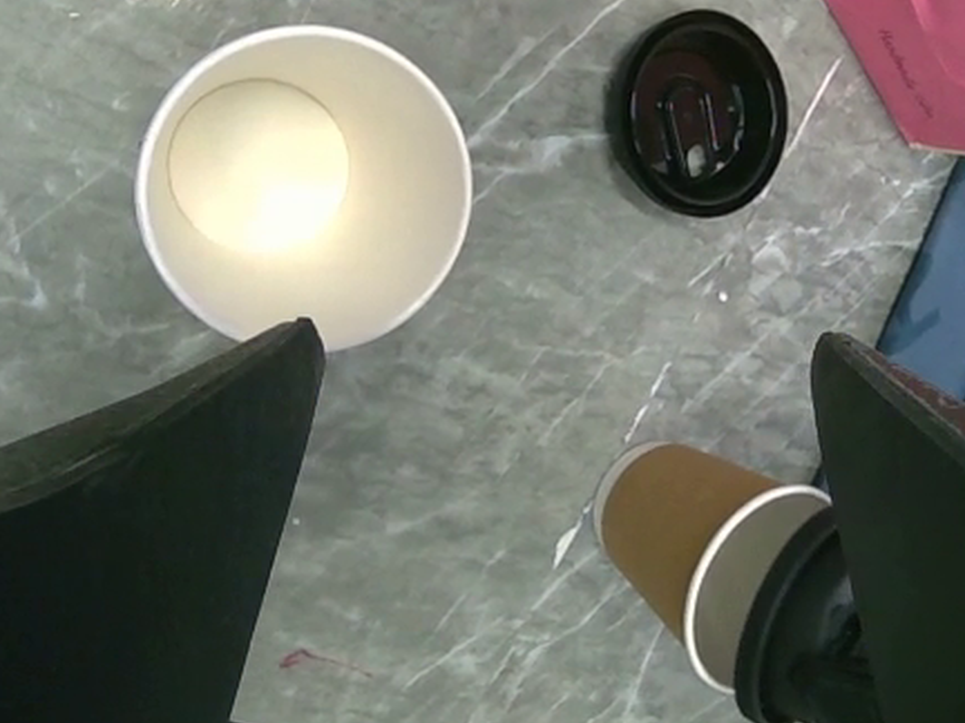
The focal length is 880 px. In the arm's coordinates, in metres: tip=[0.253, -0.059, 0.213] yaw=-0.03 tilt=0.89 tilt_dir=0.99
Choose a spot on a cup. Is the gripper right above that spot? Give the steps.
Cup: pixel (304, 170)
Spot straight below the gripper: (282, 216)
Error right in the picture ≈ 0.008 m
Error up in the picture ≈ 0.017 m
Picture right, in the arm's axes = (cos(yaw), sin(yaw)) = (cos(-0.03), sin(-0.03)) = (1.000, -0.030)
Picture up, in the arm's axes = (-sin(yaw), cos(yaw)) = (0.030, 1.000)
Move = error right × picture right + error up × picture up = 0.008 × (1.000, -0.030) + 0.017 × (0.030, 1.000) = (0.009, 0.017) m
Goal = tip + move = (0.253, -0.059) + (0.009, 0.017) = (0.262, -0.042) m
Length of the move = √(0.009² + 0.017²) = 0.019 m
Lined up (within 0.02 m)? 0.019 < 0.02, so yes
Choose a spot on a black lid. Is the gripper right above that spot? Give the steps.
Black lid: pixel (698, 94)
Spot straight below the gripper: (282, 216)
Error right in the picture ≈ 0.181 m
Error up in the picture ≈ 0.047 m
Picture right, in the arm's axes = (cos(yaw), sin(yaw)) = (cos(-0.03), sin(-0.03)) = (1.000, -0.030)
Picture up, in the arm's axes = (-sin(yaw), cos(yaw)) = (0.030, 1.000)
Move = error right × picture right + error up × picture up = 0.181 × (1.000, -0.030) + 0.047 × (0.030, 1.000) = (0.182, 0.042) m
Goal = tip + move = (0.253, -0.059) + (0.182, 0.042) = (0.435, -0.017) m
Length of the move = √(0.182² + 0.042²) = 0.187 m
Lined up (within 0.02 m)? 0.187 ≥ 0.02, so no
